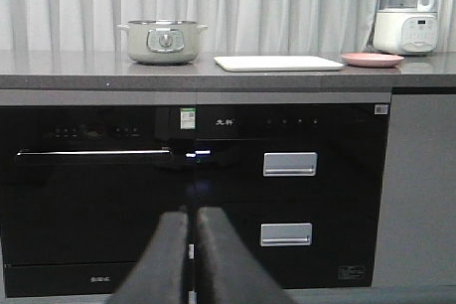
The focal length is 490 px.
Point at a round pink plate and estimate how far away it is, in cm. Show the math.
Pixel: (371, 60)
Opposite edges: (343, 60), (402, 60)
Span in pixels = 402 - 343 = 59 px
True span ≈ 18.1 cm
Depth = focal length · true span / span in pixels = 490 · 18.1 / 59 = 150.3 cm
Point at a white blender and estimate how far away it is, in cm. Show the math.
Pixel: (405, 6)
Opposite edges: (377, 0), (438, 11)
Span in pixels = √((438 - 377)² + (11 - 0)²) = 62 px
True span ≈ 23.1 cm
Depth = focal length · true span / span in pixels = 490 · 23.1 / 62 = 182.6 cm
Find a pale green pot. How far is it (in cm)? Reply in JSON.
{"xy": [162, 41], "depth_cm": 152.3}
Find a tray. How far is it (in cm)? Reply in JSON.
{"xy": [279, 64], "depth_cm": 160.1}
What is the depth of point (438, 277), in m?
1.622
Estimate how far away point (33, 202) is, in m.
1.452
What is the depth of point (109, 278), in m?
1.540
